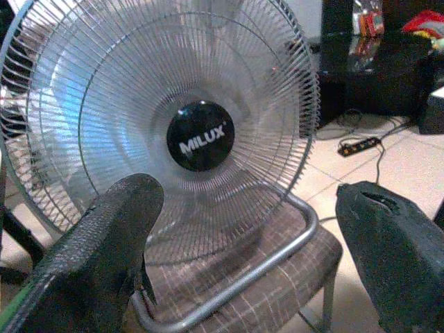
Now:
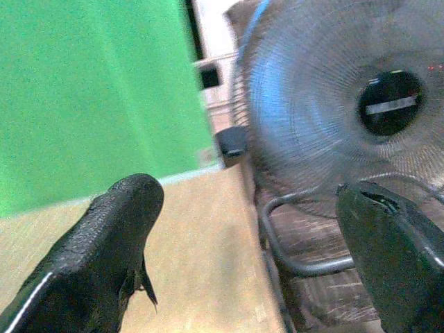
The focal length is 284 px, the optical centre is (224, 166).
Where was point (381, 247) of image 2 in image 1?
on the gripper
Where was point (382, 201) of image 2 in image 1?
on the gripper
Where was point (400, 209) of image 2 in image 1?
on the gripper
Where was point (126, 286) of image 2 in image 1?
on the gripper
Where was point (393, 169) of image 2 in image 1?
[248, 190]
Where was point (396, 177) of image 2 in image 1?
[253, 198]
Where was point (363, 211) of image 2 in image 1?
on the gripper
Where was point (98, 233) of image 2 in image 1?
on the gripper
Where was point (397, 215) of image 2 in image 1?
on the gripper
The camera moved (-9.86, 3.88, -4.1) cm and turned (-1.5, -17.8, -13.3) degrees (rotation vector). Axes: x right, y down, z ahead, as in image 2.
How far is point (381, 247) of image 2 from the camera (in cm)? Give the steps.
Same point in image 1: it moves with the camera, so can't triangulate
Depth by eye ≈ 7.6 cm
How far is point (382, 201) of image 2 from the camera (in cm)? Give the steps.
Same point in image 1: it moves with the camera, so can't triangulate
Depth by eye ≈ 7.7 cm
